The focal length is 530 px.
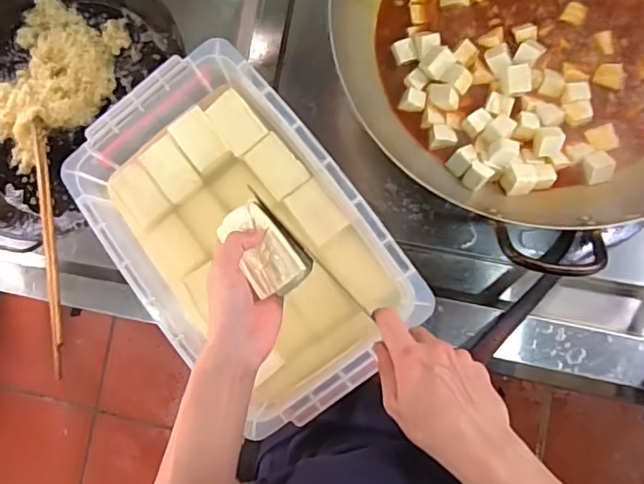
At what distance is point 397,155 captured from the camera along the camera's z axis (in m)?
0.680

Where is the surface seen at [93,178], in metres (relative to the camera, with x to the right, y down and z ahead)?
(-0.271, -0.075, 0.605)

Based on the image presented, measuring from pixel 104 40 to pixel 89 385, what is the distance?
41.96 inches

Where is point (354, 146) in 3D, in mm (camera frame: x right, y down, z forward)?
(43, -135, 768)

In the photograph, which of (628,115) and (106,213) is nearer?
(106,213)

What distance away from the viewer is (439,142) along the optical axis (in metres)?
0.680

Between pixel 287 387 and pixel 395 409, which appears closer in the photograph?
pixel 395 409

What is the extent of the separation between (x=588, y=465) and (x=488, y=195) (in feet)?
3.818

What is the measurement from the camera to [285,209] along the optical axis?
64.7 cm

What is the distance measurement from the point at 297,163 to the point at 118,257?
237 millimetres

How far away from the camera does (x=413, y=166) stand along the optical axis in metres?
0.679

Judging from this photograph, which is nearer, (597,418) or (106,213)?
(106,213)

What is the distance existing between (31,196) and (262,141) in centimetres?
54.4

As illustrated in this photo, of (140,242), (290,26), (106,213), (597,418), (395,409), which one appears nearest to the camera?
(395,409)

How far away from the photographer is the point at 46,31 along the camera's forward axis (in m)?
0.963

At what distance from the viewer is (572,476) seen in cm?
151.1

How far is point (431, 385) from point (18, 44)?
0.978m

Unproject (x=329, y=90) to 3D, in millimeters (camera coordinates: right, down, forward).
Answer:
(7, -216, 776)

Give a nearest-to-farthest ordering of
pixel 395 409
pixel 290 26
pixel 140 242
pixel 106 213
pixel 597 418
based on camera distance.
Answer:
pixel 395 409 → pixel 106 213 → pixel 140 242 → pixel 290 26 → pixel 597 418

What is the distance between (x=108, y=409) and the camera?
153.9 cm

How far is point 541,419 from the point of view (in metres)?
1.480

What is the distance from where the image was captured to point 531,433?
1.472 meters

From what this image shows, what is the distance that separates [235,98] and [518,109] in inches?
13.51
